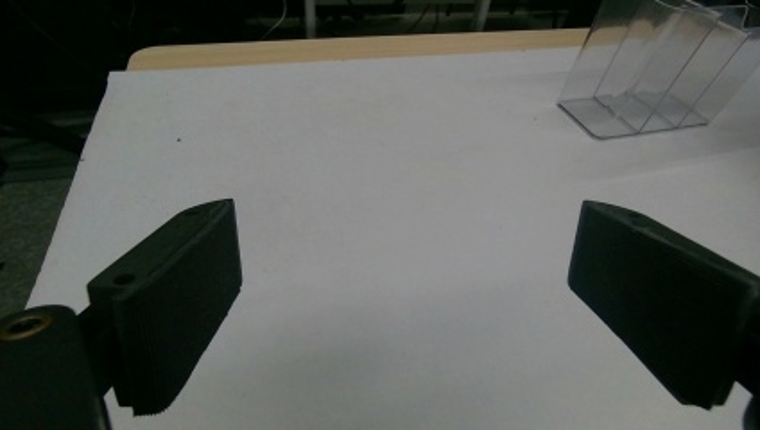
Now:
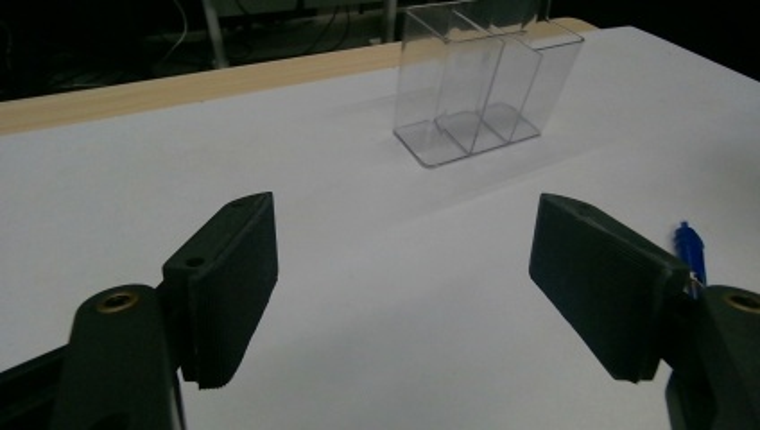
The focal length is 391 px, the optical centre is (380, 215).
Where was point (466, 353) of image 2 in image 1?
hidden
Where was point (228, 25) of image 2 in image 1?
[320, 16]
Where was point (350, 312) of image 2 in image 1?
[514, 264]
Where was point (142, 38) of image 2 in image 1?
[244, 19]
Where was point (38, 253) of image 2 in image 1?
[218, 168]
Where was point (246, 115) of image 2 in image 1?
[390, 76]
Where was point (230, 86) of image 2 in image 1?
[365, 52]
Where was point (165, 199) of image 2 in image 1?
[324, 139]
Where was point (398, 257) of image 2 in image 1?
[556, 221]
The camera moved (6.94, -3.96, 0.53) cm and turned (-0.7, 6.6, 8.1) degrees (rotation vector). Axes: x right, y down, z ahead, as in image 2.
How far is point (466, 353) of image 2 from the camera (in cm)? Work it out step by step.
In image 1: hidden, so can't triangulate
Depth by eye: about 20.8 cm
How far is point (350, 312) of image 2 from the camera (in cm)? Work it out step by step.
In image 1: (514, 264)
Lens distortion: small
With the camera's turn undone = (514, 264) rotated by (0.7, -6.6, -8.1) degrees = (470, 242)
Parallax in x = 470 - 350 = 120 px
Pixels from centre = 470 - 380 = 90 px
Depth = (focal length * move right - pixels from centre * move ahead) / parallax = (391 * 6.94 - 90 * 0.53) / 120 = (2713.54 - 47.7) / 120 = 2665.84 / 120 = 22.2 cm
